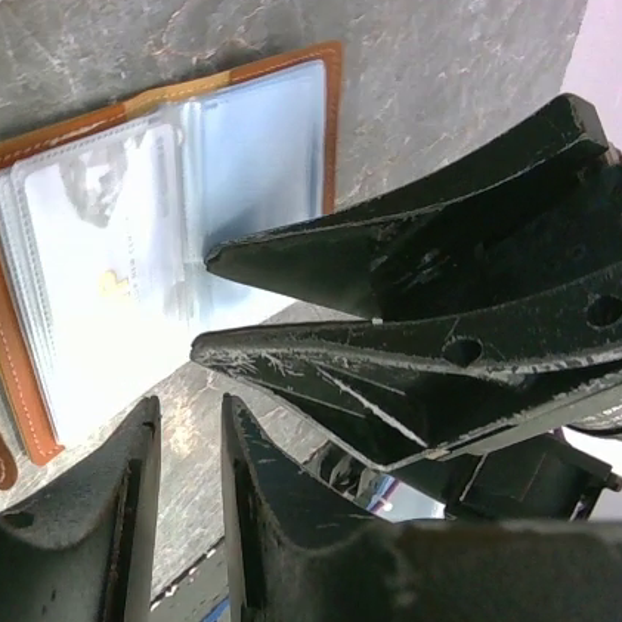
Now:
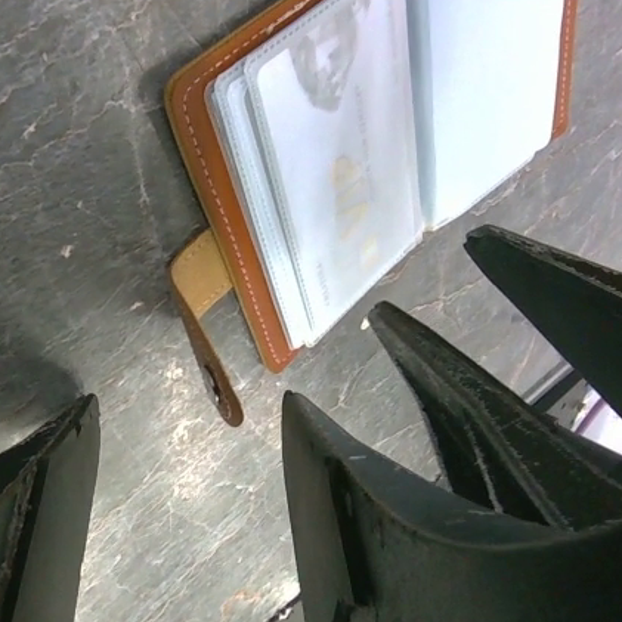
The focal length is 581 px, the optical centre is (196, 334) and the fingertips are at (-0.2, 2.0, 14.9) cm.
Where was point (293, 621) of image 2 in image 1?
[178, 598]
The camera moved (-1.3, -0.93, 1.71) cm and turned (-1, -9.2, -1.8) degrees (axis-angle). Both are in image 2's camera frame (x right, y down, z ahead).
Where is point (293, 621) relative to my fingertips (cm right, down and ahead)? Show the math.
Match in image 1: (178, 598)
Lens distortion: small
Corrected for the turn = (178, 598) rotated by (1, 9.2, 1.8) degrees = (263, 588)
Shift in y = 588 - 621 = -33 px
Pixels from centre = 588 - 334 = 254 px
Depth = (focal length * move down - pixels from centre * move ahead) / shift = (581 * (-0.93) - 254 * 1.71) / (-33) = (-540.33 - 434.34) / (-33) = -974.67 / (-33) = 29.5 cm
Right of the camera = (x - centre x) * depth / focal length = (293 - 196) * 29.5 / 581 = 4.9 cm
Down from the camera = (y - centre y) * depth / focal length = (621 - 334) * 29.5 / 581 = 14.6 cm
Offset = (right, down, depth) - fingertips = (4.9, 14.6, 29.5) - (-0.2, 2.0, 14.9) = (5.1, 12.6, 14.6) cm
Between the fingers? no
